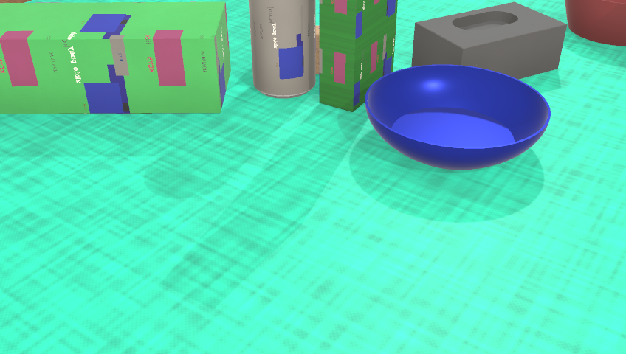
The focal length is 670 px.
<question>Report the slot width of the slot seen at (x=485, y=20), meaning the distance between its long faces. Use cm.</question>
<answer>~3.2 cm</answer>
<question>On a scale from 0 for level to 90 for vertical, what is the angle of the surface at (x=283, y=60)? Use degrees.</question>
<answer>~90°</answer>
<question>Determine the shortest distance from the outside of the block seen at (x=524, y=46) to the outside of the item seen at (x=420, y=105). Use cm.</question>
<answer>~1.1 cm</answer>
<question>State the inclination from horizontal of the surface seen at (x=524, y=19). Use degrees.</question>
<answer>~0°</answer>
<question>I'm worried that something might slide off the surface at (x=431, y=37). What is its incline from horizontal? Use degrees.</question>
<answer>~90°</answer>
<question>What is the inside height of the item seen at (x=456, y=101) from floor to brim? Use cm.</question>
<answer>~2.8 cm</answer>
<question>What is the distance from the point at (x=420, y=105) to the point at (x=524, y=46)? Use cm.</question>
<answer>~11.5 cm</answer>
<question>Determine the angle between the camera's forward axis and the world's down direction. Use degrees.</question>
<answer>~57°</answer>
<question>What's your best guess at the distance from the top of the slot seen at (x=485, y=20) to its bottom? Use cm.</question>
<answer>~0.9 cm</answer>
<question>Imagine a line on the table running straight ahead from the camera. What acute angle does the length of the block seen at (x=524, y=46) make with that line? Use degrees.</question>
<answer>~62°</answer>
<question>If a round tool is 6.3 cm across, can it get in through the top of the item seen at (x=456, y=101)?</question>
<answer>Yes</answer>
